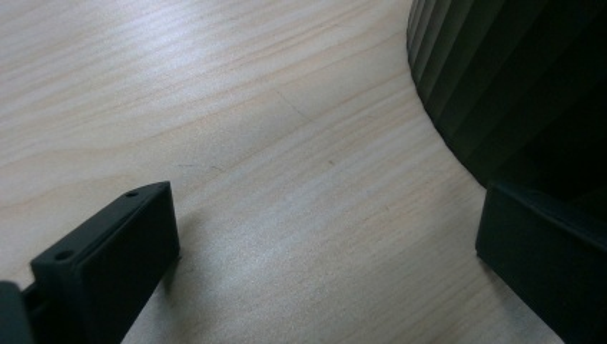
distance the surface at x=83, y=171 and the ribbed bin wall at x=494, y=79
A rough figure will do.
13 centimeters

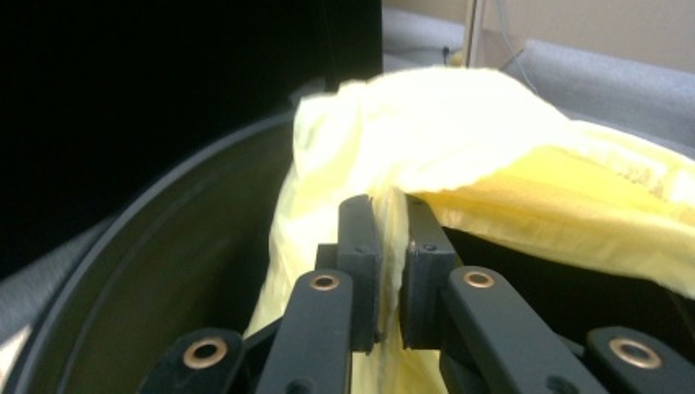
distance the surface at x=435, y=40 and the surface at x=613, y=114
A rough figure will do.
103 centimeters

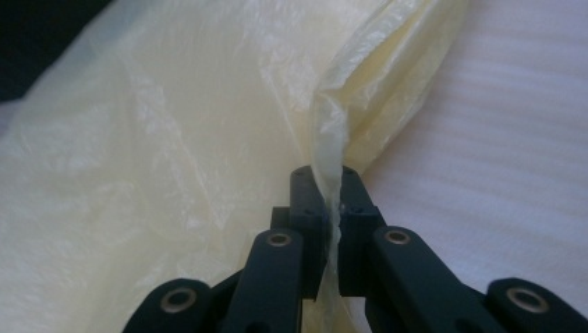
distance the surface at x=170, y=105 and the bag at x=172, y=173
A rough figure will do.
5 centimeters

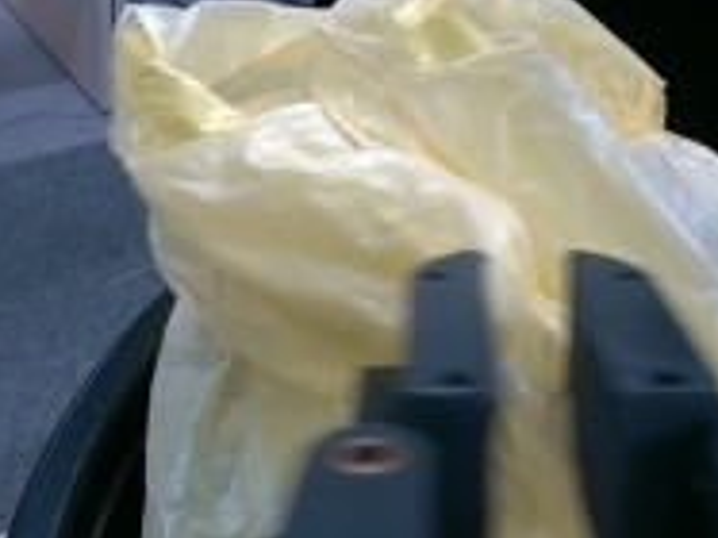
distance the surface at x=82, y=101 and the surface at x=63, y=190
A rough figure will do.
28 centimeters

